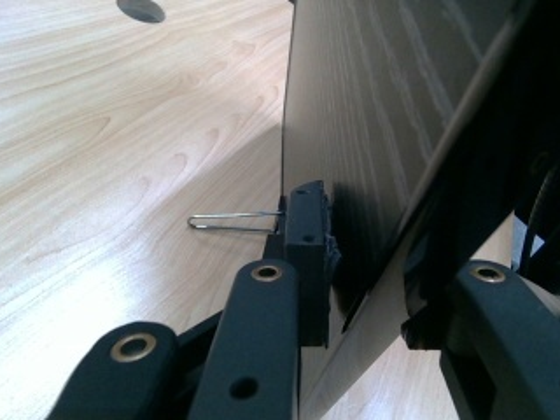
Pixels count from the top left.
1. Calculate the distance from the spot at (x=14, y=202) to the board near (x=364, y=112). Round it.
10 in
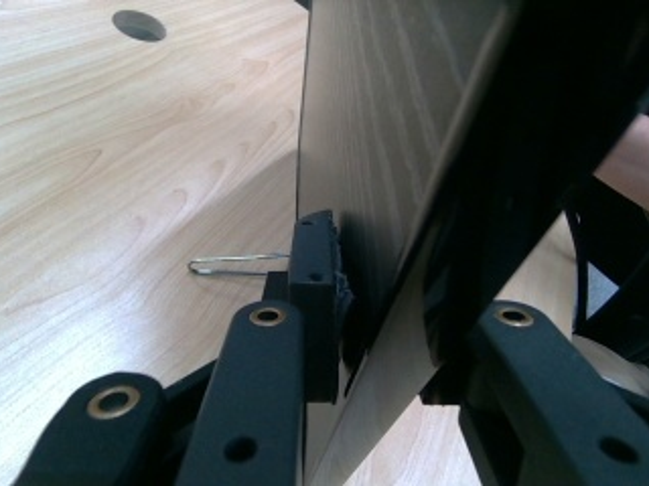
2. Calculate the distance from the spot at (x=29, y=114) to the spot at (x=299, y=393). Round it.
14 in
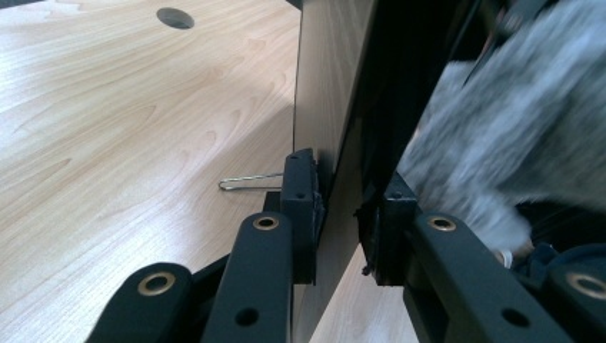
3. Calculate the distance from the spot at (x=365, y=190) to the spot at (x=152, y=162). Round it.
10 in
